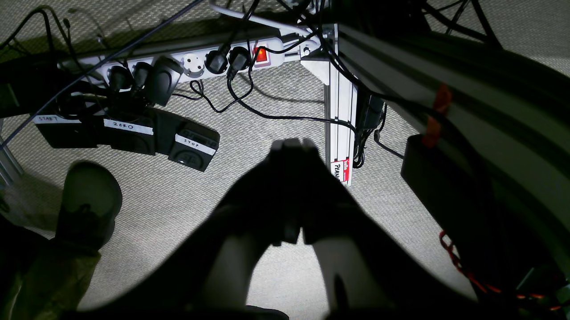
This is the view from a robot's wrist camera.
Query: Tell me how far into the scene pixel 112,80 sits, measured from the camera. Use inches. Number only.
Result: 14.6
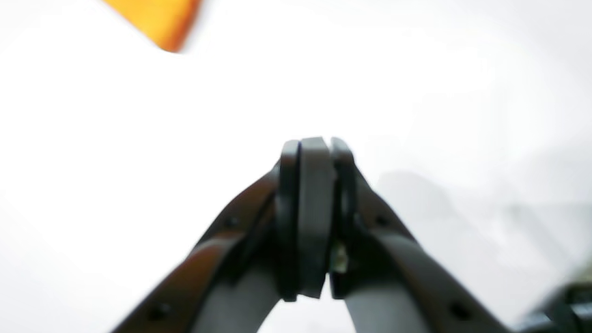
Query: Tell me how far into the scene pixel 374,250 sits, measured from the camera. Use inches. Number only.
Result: 3.1
